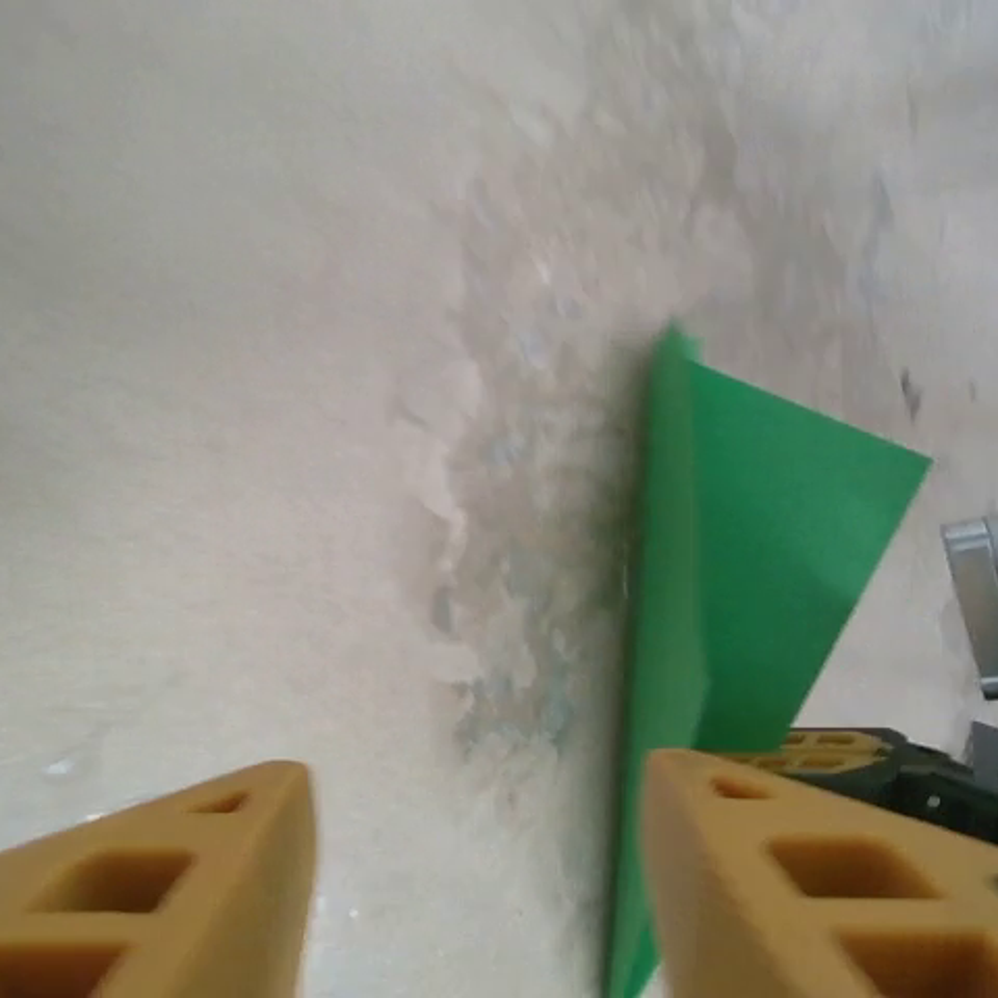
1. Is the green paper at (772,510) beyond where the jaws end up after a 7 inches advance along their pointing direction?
No.
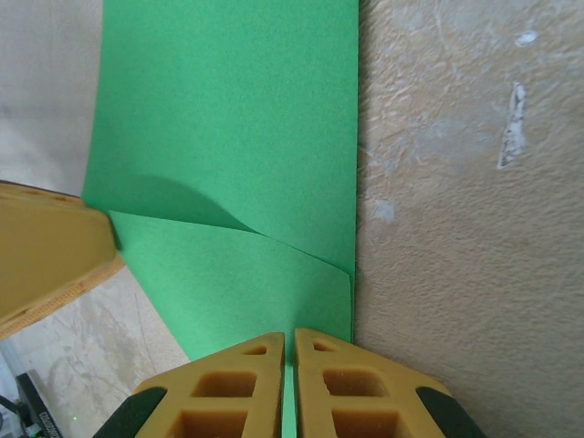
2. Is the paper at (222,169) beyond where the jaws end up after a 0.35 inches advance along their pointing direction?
Yes.
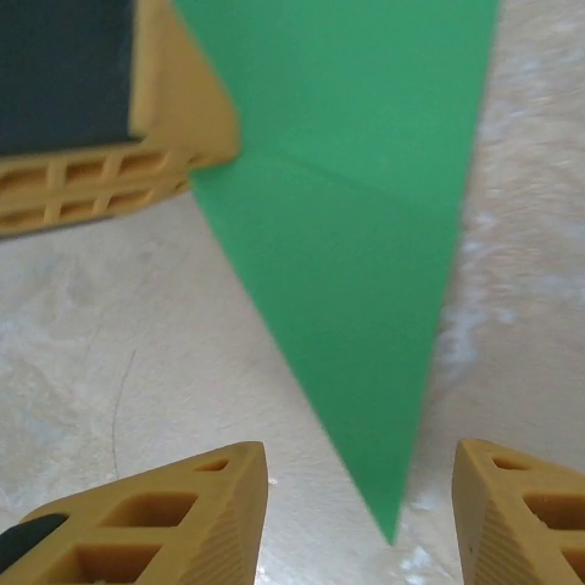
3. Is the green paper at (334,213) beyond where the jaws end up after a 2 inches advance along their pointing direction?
Yes.
